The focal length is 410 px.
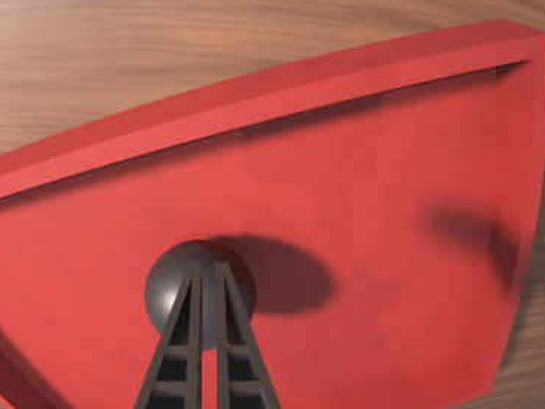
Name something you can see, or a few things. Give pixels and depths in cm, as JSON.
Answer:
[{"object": "tray", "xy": [309, 201], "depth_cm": 15.9}, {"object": "ball", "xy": [171, 277], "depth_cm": 13.5}]

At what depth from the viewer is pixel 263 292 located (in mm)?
184

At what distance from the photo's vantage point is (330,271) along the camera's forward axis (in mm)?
180

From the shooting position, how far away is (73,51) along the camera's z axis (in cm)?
12.2

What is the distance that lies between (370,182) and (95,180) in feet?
0.346

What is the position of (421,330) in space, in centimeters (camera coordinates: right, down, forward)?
(8.3, 6.9, 21.1)

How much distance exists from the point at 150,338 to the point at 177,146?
0.356ft

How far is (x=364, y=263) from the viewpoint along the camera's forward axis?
0.180m

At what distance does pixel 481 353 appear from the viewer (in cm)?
21.0

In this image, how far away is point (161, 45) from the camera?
0.125 meters

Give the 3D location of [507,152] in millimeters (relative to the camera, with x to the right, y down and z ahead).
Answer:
(94, -19, 146)

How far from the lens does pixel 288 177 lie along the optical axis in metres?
0.153

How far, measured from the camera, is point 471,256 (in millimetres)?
185
